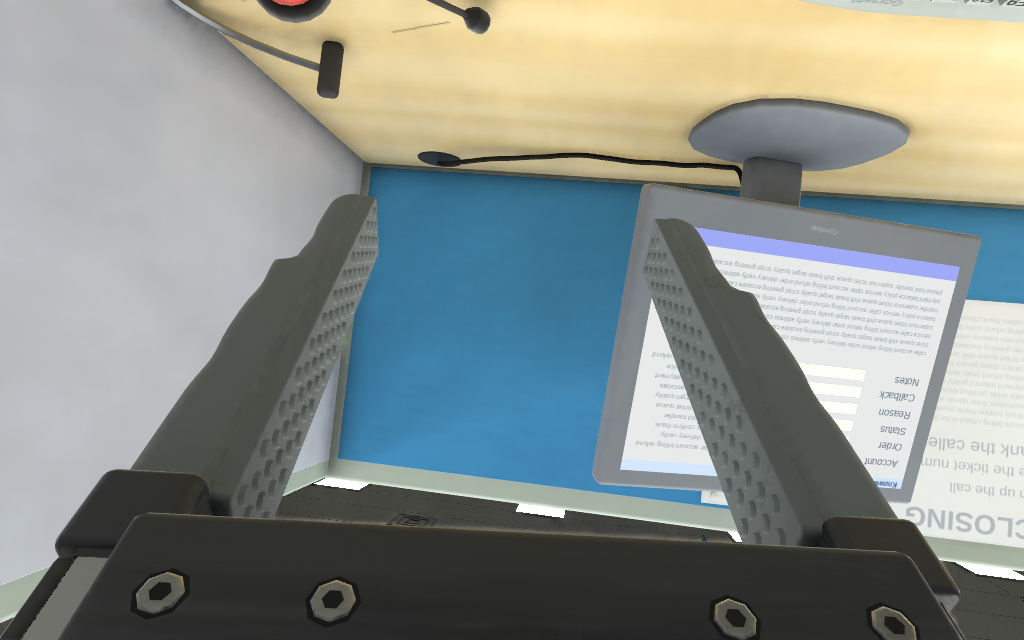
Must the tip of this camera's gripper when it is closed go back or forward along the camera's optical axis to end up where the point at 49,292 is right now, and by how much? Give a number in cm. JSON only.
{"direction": "forward", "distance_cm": 22.6}

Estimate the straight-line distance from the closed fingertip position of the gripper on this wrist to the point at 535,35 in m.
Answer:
0.37

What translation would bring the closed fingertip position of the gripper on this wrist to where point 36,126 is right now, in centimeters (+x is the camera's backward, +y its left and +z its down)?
(-20.6, 28.9, -9.4)

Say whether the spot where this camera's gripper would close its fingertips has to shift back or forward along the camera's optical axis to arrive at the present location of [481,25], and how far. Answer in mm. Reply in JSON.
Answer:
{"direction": "forward", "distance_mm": 265}

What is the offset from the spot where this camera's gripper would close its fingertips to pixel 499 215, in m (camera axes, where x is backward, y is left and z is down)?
(-0.686, 0.018, -0.122)

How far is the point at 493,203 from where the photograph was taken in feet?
2.80

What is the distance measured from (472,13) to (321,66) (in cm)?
16.1

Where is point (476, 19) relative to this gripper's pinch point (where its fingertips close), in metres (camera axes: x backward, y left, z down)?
(-0.261, 0.025, -0.186)

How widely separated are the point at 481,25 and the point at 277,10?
0.13 m

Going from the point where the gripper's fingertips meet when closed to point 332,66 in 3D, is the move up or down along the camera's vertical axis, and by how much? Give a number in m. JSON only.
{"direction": "up", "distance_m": 0.191}

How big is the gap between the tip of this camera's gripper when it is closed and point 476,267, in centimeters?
68.9

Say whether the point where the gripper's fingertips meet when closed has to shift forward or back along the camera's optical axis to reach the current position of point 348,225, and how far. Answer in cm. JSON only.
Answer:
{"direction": "back", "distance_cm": 2.3}

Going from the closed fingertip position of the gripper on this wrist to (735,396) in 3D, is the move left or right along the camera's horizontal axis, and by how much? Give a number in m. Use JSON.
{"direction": "right", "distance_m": 0.037}

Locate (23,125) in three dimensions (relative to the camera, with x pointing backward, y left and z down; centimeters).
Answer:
(-36.4, 29.0, -11.5)

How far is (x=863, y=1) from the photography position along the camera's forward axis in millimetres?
368

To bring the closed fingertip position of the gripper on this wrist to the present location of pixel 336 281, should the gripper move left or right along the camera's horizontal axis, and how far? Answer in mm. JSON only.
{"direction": "left", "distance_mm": 36}

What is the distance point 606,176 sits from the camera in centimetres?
82.5

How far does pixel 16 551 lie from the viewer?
15.23 inches

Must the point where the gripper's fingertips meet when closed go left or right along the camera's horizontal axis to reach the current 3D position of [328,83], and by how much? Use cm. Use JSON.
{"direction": "left", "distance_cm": 15.5}
